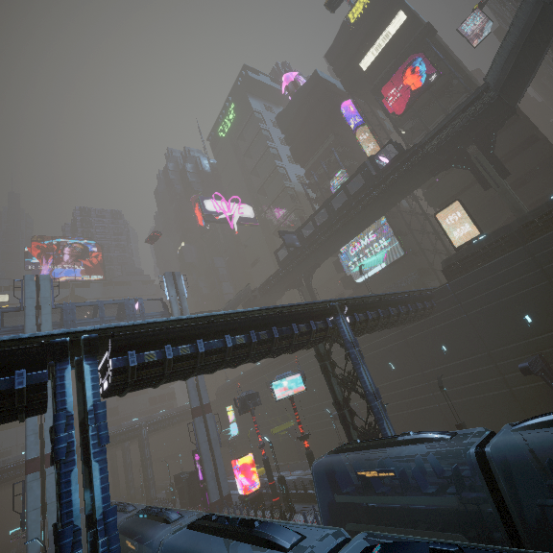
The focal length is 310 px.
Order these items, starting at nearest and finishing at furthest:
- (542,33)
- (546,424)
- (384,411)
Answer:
(546,424) < (384,411) < (542,33)

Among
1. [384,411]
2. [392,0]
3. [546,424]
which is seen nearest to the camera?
[546,424]

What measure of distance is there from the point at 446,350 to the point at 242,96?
76.8m

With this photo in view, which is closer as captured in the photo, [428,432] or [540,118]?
[428,432]

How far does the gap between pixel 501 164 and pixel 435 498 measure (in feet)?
88.4

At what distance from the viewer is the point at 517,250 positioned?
72.4 feet

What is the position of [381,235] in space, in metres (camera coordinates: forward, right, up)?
(42.38, 14.64, 5.74)

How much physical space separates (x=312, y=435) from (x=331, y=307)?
27862mm

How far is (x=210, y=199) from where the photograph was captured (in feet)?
224

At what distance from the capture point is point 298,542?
694cm

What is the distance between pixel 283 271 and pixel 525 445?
3078cm

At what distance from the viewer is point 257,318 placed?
15213 mm

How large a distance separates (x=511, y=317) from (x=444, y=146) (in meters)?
15.8

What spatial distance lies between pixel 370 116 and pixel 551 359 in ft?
160

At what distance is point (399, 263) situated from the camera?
4072cm

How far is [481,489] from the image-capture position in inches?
407

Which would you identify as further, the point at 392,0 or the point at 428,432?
the point at 392,0

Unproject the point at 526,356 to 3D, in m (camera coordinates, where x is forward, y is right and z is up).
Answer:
(22.01, 17.97, -5.72)

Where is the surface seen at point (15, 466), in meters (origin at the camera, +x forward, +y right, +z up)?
(43.68, -35.94, -26.08)

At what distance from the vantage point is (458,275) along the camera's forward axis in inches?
1012

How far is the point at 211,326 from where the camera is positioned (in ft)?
44.7

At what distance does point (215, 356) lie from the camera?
44.7 ft

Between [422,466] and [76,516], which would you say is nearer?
[76,516]
